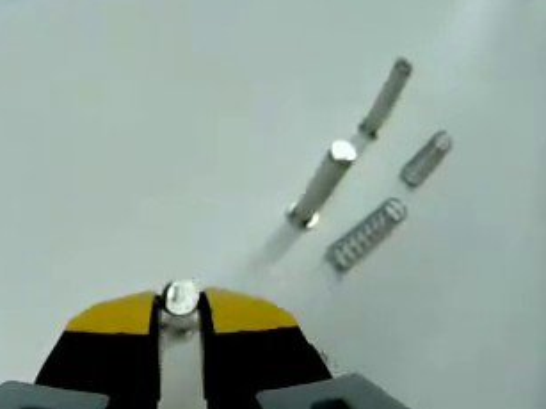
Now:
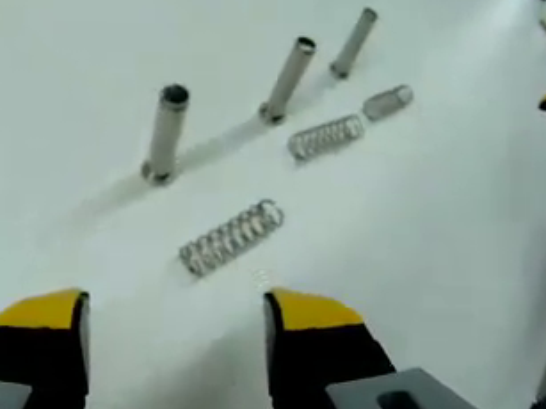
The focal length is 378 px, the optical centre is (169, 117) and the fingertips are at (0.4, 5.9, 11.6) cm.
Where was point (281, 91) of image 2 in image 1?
[315, 197]
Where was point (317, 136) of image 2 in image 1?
[356, 238]
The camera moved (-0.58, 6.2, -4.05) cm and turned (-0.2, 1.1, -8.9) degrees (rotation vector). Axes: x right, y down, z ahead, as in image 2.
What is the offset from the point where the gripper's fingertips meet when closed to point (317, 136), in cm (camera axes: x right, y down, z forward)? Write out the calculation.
Same point in image 1: (356, 238)
Lens distortion: too large to triangulate
Estimated depth: about 20.9 cm
Right of the camera: about 8.6 cm
Down from the camera: about 1.1 cm
From the fingertips = (right, down, depth) - fingertips = (8.6, 1.1, 20.9) - (0.4, 5.9, 11.6) = (8.2, -4.8, 9.3) cm
Between the fingers? no
